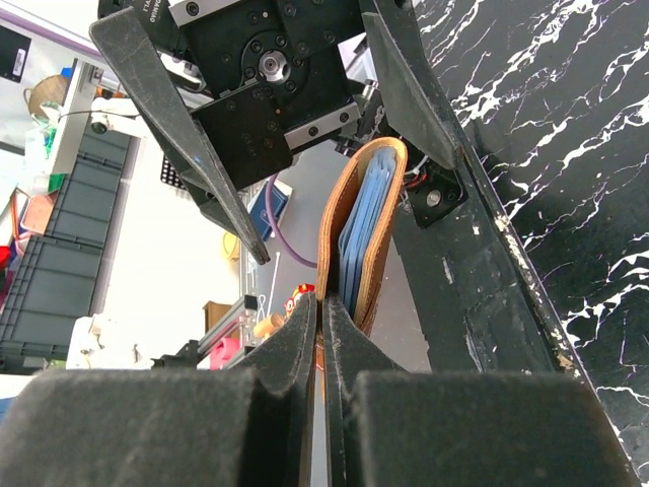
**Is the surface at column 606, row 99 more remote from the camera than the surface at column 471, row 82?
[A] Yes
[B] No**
[B] No

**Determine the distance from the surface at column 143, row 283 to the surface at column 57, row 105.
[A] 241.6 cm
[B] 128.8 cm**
[B] 128.8 cm

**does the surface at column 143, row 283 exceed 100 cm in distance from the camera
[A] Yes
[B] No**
[A] Yes

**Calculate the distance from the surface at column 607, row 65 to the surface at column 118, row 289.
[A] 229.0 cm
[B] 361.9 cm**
[A] 229.0 cm

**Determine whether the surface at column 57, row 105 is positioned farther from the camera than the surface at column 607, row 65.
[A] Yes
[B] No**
[A] Yes

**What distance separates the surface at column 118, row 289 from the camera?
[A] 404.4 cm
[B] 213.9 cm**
[B] 213.9 cm

